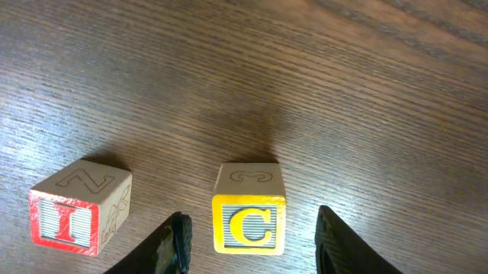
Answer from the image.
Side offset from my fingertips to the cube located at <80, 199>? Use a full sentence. Measured sideways from the fingers, the position of the cube located at <80, 199> is 0.068 m left.
